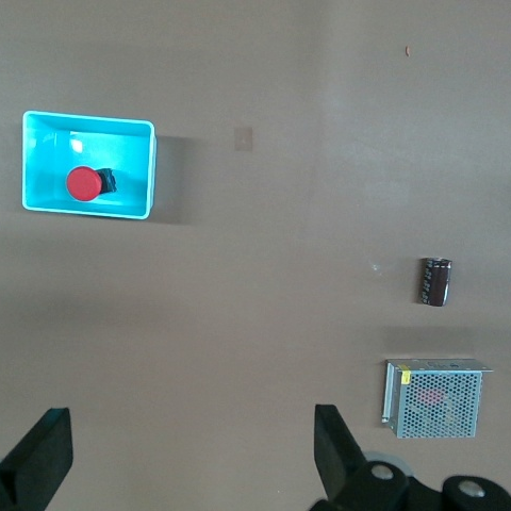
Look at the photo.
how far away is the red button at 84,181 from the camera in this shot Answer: 45.9 cm
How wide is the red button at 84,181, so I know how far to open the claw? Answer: 3.9 cm
